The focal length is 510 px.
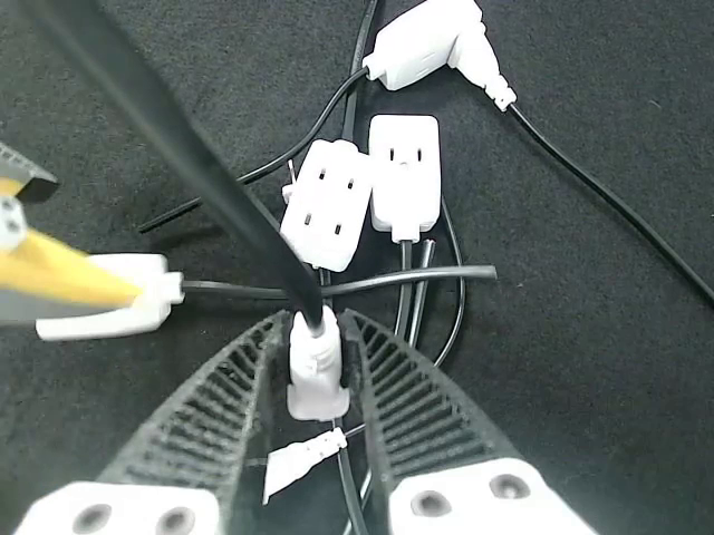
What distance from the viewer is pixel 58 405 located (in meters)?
0.207

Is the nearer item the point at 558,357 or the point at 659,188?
the point at 558,357

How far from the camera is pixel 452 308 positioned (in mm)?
217

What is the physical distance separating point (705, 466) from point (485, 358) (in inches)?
3.66

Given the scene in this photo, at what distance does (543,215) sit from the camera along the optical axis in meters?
0.229

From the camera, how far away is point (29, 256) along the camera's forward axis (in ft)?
0.481

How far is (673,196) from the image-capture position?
0.757ft

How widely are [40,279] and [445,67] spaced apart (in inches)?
7.88

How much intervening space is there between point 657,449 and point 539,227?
10.0 cm

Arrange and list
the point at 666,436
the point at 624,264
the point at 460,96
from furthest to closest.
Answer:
the point at 460,96 → the point at 624,264 → the point at 666,436

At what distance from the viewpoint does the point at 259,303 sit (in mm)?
219

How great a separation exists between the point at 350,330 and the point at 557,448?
126 mm

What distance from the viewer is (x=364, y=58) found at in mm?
254

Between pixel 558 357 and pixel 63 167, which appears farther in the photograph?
pixel 63 167

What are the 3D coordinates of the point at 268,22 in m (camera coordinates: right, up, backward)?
(-0.042, 0.122, -0.262)

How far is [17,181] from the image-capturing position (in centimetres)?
19.3

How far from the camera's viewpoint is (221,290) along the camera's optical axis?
21.3 centimetres

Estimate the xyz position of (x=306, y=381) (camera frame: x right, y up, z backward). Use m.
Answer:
(-0.011, -0.029, -0.121)

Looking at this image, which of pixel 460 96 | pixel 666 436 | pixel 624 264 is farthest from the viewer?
pixel 460 96

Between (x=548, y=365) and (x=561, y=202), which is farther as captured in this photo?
(x=561, y=202)

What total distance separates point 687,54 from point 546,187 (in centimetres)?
10.8

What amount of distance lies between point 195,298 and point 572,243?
16.7 cm

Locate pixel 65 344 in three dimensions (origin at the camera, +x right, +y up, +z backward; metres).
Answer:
(-0.120, -0.036, -0.215)
